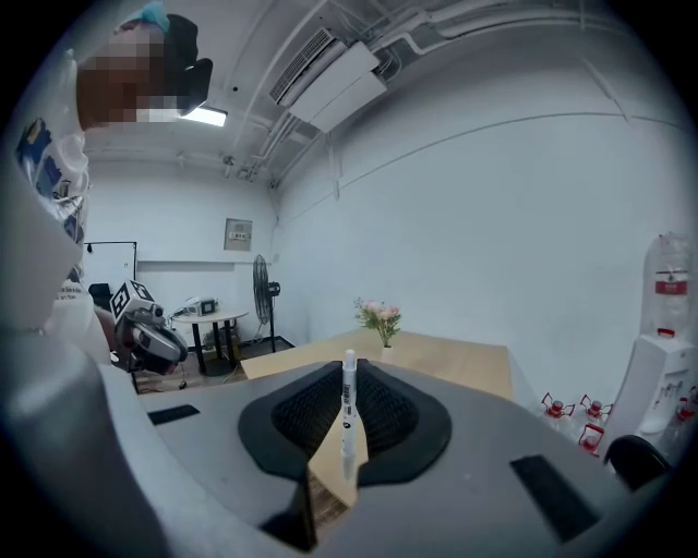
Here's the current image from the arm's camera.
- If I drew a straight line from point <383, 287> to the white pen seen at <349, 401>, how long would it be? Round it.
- Around 1.2 meters
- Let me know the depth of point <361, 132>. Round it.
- Around 1.4 meters
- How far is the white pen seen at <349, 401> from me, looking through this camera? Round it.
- Around 0.1 meters
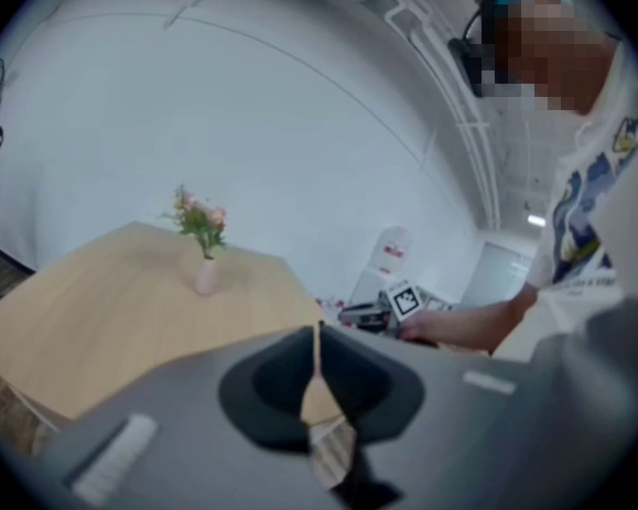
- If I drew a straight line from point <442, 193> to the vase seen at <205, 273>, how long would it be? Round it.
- Around 2.9 meters
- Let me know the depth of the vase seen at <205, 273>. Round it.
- Around 0.4 meters
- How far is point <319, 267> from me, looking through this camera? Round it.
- Around 1.4 meters
